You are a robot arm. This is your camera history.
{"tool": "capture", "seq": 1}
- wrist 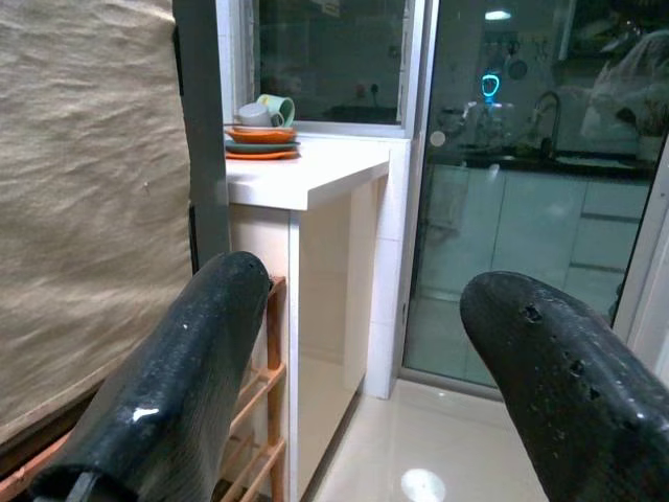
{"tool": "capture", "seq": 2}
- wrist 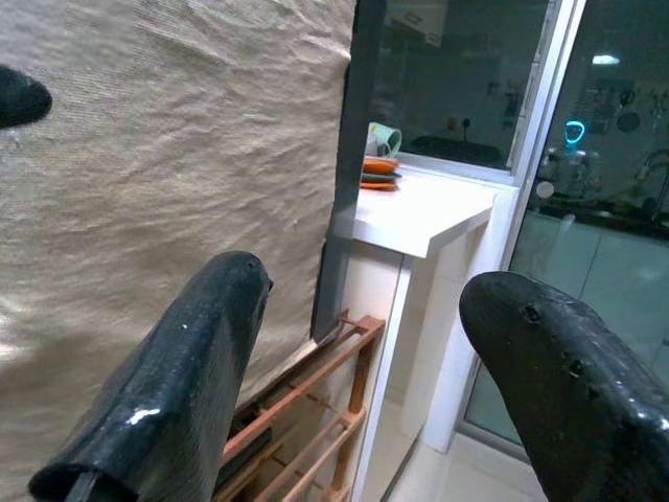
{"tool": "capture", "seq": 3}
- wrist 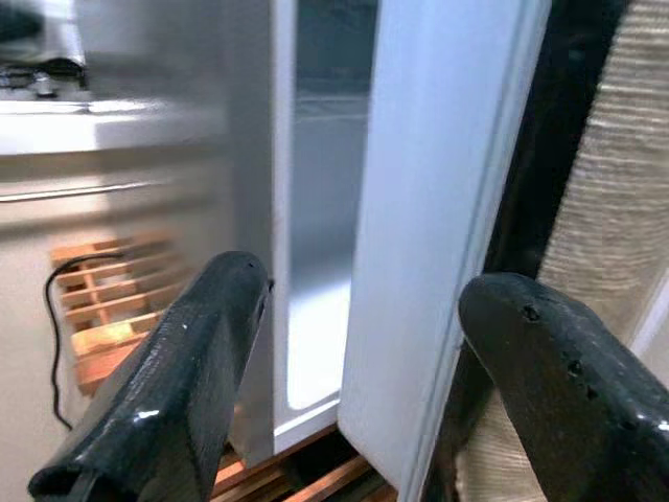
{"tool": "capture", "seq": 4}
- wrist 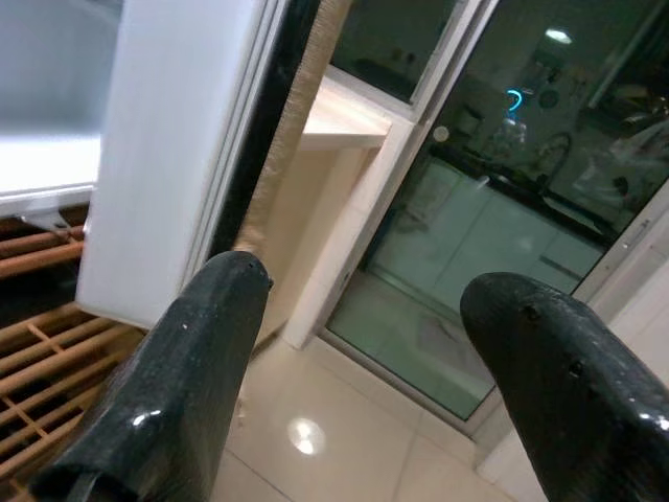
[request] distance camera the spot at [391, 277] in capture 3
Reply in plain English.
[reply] Roughly 6.9 inches.
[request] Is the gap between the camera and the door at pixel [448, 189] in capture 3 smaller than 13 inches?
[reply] Yes.
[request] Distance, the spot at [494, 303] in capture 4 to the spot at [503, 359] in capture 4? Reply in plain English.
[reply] Straight line: 0.4 inches.
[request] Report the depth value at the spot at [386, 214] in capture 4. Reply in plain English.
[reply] Approximately 49.3 inches.
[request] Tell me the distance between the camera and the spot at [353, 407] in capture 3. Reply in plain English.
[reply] I'd say 9.0 inches.
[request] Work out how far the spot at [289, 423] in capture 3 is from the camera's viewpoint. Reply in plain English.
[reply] 11.5 inches from the camera.
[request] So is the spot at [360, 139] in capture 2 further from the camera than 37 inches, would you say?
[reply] No.
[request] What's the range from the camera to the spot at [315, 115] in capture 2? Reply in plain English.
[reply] It's 15.3 inches away.
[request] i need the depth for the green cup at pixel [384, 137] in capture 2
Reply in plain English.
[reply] Around 37.1 inches.
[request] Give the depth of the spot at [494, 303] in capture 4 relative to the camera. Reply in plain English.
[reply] Depth: 3.5 inches.
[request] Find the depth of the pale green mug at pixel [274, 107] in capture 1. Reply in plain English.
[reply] Roughly 38.2 inches from the viewpoint.
